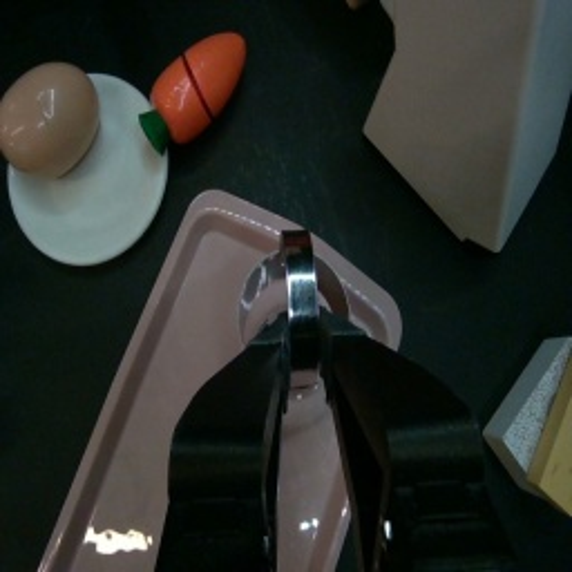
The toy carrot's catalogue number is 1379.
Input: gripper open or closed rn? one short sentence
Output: The gripper is closed on a shiny metal piece.
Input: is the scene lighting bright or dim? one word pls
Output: Dim
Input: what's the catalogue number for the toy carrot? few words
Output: Catalogue number 1379
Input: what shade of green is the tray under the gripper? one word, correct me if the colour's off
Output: Pink
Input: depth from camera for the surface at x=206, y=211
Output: 0.251 meters
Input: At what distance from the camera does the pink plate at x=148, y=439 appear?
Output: 0.234 meters
